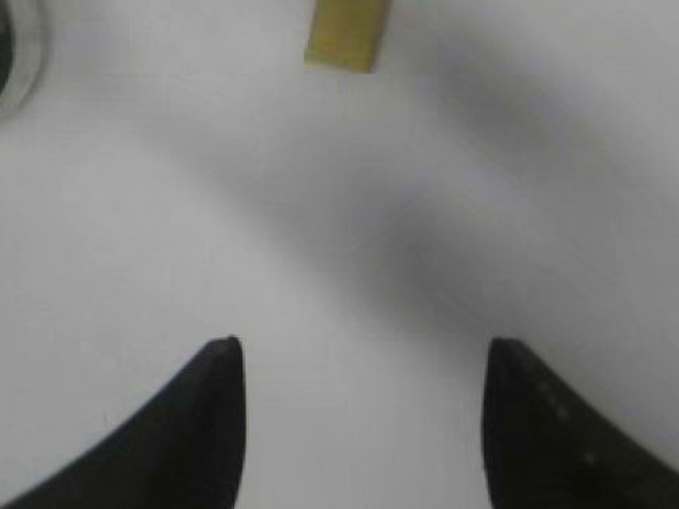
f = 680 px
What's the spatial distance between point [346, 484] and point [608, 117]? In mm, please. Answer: It comes to 166 mm.
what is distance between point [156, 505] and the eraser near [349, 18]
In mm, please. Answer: roughly 172 mm
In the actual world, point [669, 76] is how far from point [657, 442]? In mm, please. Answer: Best guess: 135 mm.
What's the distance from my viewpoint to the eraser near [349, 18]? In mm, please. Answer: I'd say 213 mm.
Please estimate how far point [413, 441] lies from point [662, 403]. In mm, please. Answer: Straight line: 93 mm.
